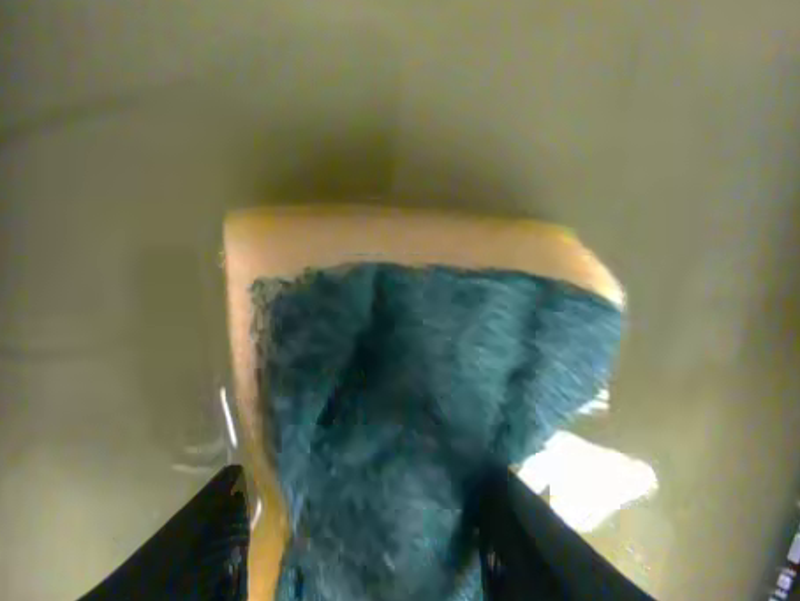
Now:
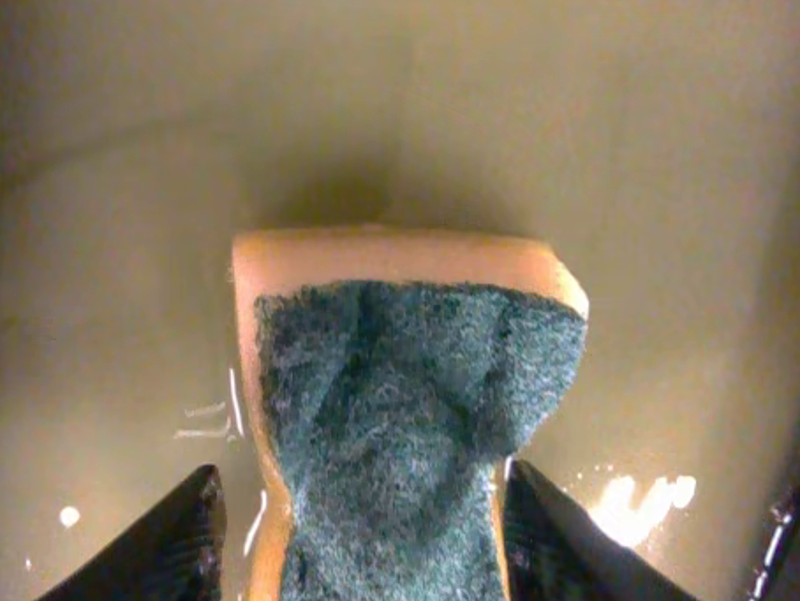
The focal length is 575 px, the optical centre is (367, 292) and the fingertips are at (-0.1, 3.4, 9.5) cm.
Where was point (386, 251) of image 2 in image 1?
[399, 231]
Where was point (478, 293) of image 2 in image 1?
[505, 280]
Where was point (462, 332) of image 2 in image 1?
[488, 323]
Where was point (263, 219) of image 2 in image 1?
[256, 198]
